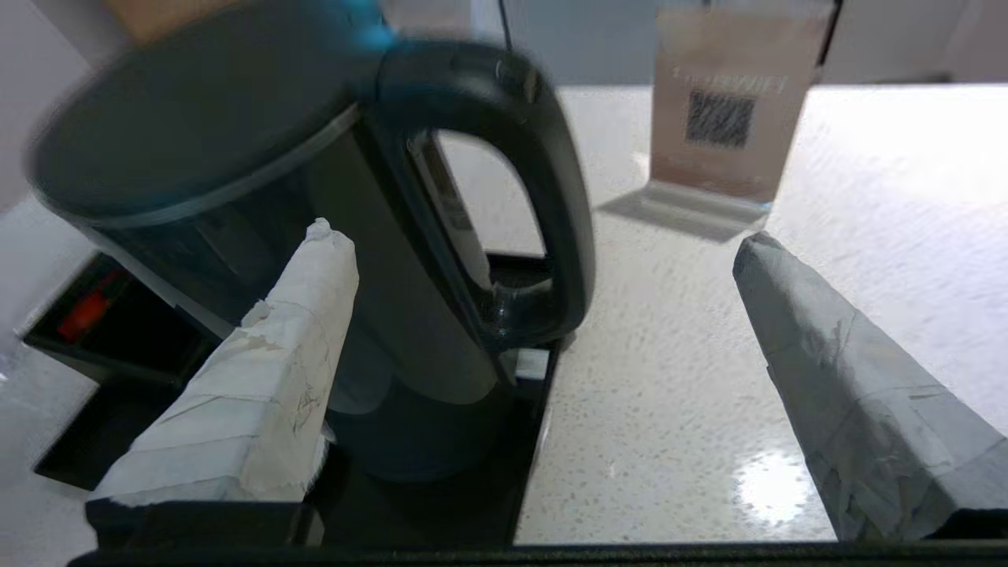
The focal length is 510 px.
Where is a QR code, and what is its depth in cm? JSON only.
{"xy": [719, 111], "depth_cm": 35.9}
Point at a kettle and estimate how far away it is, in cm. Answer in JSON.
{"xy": [253, 128], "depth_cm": 15.4}
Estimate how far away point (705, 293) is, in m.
0.38
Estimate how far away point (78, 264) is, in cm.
52.2
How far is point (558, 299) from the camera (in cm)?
23.2
